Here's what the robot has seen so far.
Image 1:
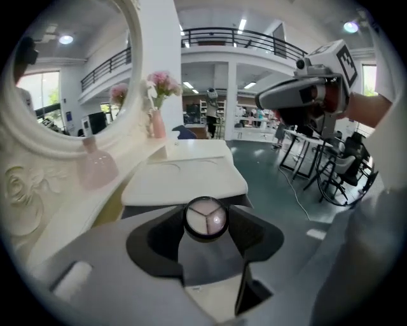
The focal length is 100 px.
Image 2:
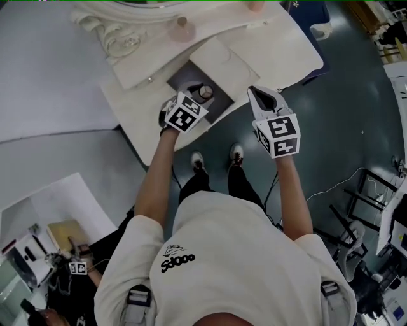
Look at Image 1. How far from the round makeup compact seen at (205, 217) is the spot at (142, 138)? Approx. 0.447 m.
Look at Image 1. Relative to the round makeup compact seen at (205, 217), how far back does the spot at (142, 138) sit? Approx. 0.303 m.
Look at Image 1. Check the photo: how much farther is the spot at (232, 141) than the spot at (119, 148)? Approx. 2.700 m.
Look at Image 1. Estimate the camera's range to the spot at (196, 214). Approx. 0.090 m.
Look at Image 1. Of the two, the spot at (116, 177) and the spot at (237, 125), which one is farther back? The spot at (237, 125).
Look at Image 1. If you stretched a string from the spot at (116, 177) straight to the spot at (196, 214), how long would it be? Approx. 0.218 m.
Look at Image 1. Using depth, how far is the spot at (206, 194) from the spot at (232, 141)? Approx. 3.015 m.
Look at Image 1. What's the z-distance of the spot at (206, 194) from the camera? Approx. 0.170 m.
